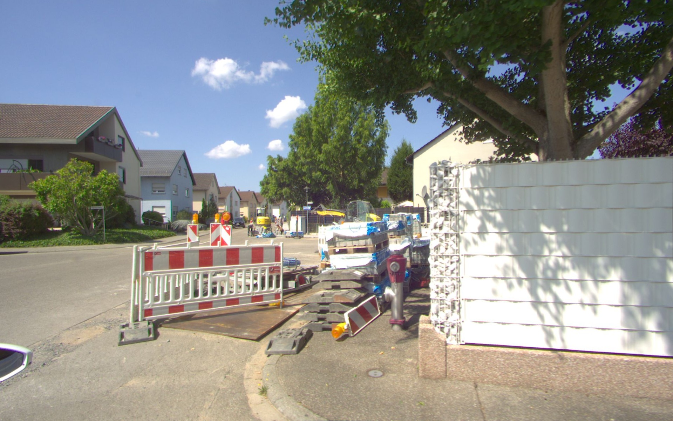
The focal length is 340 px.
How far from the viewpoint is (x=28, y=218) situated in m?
19.3

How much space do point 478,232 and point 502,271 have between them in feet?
1.31

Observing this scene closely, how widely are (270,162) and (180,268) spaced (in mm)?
30418

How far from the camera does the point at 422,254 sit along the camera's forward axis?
10.1 m

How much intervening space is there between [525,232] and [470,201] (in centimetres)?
55

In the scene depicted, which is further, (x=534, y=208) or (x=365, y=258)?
(x=365, y=258)

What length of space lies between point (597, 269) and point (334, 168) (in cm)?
2667

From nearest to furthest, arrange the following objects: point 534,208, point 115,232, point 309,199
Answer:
point 534,208 < point 115,232 < point 309,199

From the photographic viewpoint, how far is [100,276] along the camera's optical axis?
8226 mm

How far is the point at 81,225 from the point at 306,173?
57.0ft

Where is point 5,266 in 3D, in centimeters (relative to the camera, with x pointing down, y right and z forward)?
(141, -986, 1022)

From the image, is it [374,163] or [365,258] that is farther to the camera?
[374,163]

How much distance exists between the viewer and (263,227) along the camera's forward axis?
30.6m

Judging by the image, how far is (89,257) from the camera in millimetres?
12137

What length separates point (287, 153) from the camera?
1262 inches

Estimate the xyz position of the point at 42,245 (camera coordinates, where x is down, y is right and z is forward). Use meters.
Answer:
(1.51, -16.24, 19.02)

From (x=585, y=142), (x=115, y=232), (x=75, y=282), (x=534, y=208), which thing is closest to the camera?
(x=534, y=208)

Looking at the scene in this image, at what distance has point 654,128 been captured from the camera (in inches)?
207

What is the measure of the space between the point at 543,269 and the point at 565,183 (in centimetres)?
76

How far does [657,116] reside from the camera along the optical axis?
5086 mm

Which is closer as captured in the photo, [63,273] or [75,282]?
[75,282]

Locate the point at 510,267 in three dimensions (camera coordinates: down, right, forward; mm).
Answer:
(444, 1582, 3134)

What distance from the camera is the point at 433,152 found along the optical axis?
28857 millimetres
